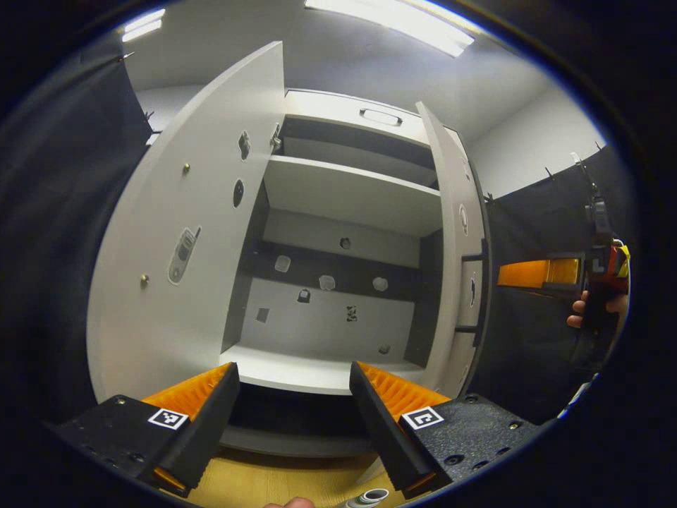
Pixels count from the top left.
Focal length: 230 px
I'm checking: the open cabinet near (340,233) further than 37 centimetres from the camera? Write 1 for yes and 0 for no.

1

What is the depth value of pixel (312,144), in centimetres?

Maybe 52.3 centimetres.

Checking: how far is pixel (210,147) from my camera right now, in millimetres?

Approximately 150 millimetres.

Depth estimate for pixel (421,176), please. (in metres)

The camera is 0.605 metres from pixel (421,176).

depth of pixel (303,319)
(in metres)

0.564 metres from the camera.

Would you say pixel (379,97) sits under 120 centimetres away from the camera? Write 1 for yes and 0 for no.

0

